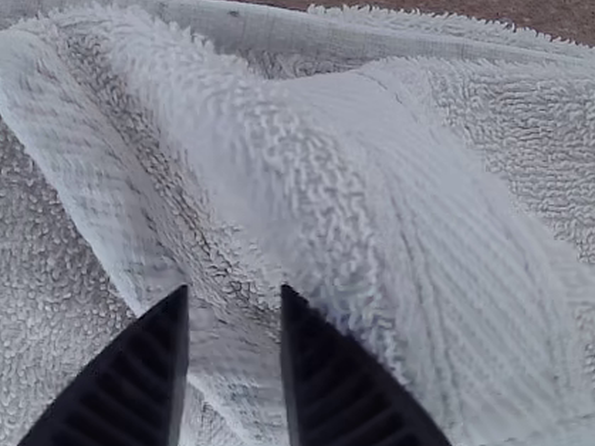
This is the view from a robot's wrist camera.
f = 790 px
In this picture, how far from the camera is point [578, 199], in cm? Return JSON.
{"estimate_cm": 16.5}
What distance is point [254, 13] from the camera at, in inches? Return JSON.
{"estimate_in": 6.4}
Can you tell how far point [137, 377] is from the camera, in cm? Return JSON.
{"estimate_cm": 11.3}
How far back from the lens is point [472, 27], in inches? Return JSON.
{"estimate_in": 6.8}
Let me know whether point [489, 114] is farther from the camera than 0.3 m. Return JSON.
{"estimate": false}
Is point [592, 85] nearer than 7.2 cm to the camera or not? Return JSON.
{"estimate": false}
